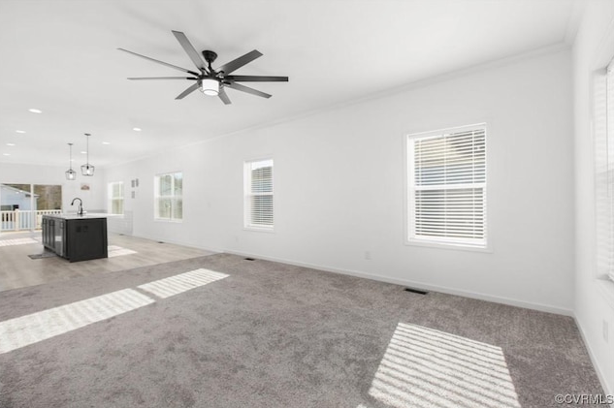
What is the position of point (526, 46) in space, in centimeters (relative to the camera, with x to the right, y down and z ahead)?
(223, -161, 289)

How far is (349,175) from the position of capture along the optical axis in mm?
4438

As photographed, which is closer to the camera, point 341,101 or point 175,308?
point 175,308

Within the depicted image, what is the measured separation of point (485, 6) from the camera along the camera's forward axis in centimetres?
232

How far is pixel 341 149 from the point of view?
14.9 feet

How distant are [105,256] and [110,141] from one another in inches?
116

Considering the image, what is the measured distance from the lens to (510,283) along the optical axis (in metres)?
3.14

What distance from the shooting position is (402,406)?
5.35 feet

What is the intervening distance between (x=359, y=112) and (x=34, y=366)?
4.43 metres

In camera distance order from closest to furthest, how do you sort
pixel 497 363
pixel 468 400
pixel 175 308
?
pixel 468 400 < pixel 497 363 < pixel 175 308

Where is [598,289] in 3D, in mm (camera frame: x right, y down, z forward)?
(1993, 582, 1935)

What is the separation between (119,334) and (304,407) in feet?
6.07

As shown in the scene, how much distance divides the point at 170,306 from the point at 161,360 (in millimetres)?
1154

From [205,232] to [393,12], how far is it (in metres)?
6.09

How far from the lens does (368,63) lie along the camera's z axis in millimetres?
3246

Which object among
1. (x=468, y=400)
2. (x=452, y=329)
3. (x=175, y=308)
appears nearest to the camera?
(x=468, y=400)

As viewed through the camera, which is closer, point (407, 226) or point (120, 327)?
point (120, 327)

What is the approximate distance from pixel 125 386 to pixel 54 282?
3.45m

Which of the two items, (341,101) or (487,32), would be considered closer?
(487,32)

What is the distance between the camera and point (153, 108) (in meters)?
4.64

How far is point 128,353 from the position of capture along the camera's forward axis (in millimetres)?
2175

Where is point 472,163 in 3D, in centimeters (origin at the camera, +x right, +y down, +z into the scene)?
(203, -50, 346)

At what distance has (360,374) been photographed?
6.30ft
